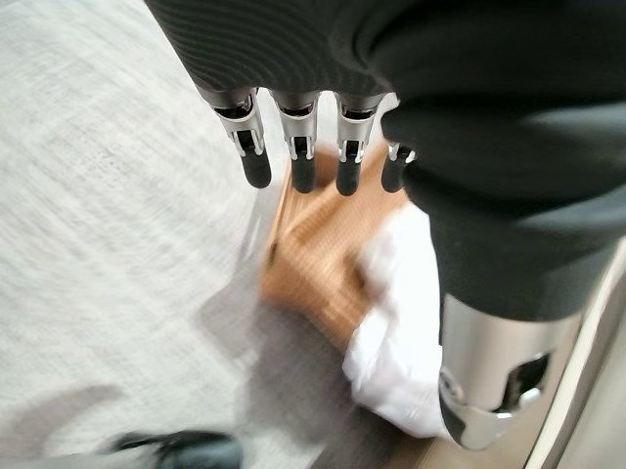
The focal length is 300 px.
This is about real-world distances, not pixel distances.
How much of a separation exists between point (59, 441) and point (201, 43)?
0.567 meters

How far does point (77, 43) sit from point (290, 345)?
0.838m

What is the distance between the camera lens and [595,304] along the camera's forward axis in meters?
0.371

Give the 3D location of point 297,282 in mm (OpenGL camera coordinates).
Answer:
(-32, -42, -411)

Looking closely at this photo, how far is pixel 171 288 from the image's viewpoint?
51.9 centimetres

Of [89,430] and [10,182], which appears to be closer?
[89,430]

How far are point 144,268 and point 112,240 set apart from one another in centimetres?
7.7

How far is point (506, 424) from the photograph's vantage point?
3.07 inches

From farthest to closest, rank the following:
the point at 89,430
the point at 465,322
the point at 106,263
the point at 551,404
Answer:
1. the point at 106,263
2. the point at 89,430
3. the point at 551,404
4. the point at 465,322

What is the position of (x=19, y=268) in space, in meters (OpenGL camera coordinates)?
(-0.490, -0.026, -0.484)

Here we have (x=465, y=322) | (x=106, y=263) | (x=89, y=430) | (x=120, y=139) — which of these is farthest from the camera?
(x=120, y=139)

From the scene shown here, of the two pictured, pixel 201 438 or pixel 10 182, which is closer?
pixel 201 438

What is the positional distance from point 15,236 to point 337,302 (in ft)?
1.837

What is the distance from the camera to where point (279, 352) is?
51.2 cm

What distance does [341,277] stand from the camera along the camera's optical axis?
44.7 centimetres

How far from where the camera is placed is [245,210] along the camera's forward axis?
1.983 ft

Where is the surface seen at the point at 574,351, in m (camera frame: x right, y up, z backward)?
(0.281, -0.110, -0.336)

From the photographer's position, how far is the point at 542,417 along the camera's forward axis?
300 millimetres

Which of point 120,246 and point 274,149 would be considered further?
point 274,149

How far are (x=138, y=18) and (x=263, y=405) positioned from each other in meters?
0.950

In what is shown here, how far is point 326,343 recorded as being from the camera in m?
0.533

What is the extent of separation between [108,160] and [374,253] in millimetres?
553

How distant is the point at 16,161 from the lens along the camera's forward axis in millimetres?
553
